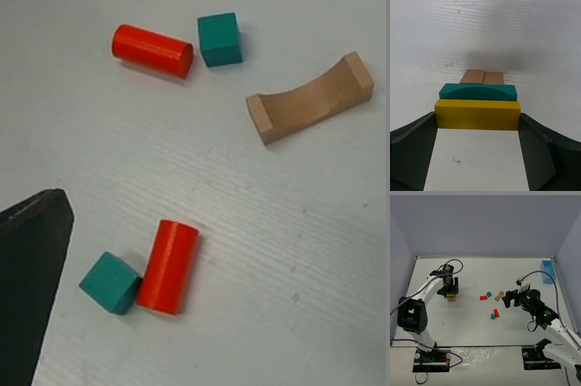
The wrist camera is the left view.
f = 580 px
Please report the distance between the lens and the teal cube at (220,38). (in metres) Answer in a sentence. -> In camera coordinates, the teal cube at (220,38) has a depth of 0.365m.
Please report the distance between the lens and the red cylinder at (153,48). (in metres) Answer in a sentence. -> In camera coordinates, the red cylinder at (153,48) has a depth of 0.368m.
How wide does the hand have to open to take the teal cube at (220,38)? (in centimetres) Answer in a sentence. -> Width-wise, the teal cube at (220,38) comes in at 2.7cm.
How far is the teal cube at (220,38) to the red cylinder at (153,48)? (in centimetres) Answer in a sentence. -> In the real scene, the teal cube at (220,38) and the red cylinder at (153,48) are separated by 4.3cm, point to point.
